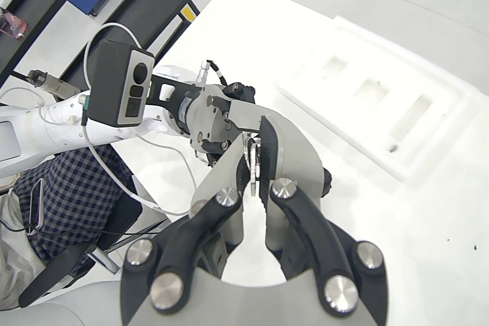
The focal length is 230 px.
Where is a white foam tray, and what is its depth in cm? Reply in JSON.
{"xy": [393, 105], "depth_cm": 43.0}
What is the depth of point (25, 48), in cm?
69.6
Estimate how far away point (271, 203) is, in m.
0.09
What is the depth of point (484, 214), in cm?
36.5
